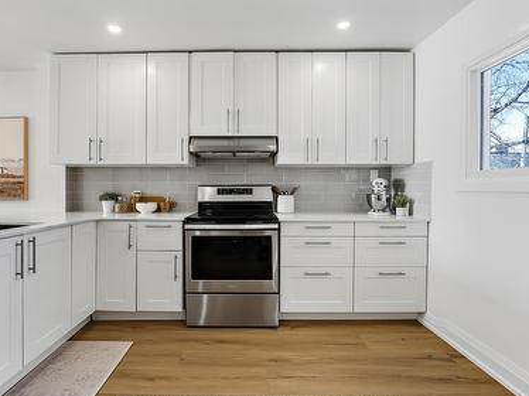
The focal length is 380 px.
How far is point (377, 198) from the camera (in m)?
3.54
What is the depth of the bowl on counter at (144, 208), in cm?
365.8
